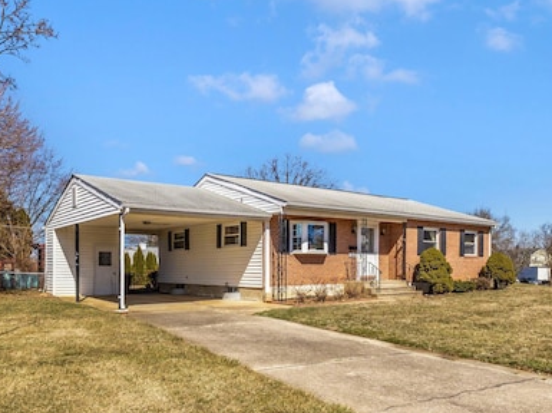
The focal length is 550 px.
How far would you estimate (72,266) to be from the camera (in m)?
21.6

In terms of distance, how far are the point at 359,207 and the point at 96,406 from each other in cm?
1501

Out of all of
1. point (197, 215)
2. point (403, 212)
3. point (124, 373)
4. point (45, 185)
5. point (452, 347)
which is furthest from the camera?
point (45, 185)

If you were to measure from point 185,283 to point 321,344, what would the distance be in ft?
41.4

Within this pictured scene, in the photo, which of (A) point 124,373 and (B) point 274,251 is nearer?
(A) point 124,373

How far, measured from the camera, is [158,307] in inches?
637

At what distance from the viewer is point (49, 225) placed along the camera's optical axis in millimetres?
22047

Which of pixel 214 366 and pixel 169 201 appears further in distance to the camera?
pixel 169 201

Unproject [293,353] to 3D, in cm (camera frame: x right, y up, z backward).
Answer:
(28, -230, -876)

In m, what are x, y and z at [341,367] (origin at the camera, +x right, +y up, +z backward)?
(0.93, -2.24, -7.73)

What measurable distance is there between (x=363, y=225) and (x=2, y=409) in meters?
15.8

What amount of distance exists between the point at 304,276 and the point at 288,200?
2592mm

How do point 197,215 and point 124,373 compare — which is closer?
point 124,373

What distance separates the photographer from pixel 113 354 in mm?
8371

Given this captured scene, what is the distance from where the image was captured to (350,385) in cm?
676

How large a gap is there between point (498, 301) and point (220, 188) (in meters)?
10.5

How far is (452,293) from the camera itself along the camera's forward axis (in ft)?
70.6

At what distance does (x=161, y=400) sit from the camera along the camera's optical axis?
6.00 metres

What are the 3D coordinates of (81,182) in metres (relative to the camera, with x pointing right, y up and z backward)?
(-6.38, 0.79, -18.35)

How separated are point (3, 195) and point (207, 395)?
74.4 feet

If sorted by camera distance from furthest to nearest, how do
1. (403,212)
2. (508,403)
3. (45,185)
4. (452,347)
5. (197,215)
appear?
(45,185)
(403,212)
(197,215)
(452,347)
(508,403)

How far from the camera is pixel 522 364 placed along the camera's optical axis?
7.84m

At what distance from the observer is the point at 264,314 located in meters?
13.7
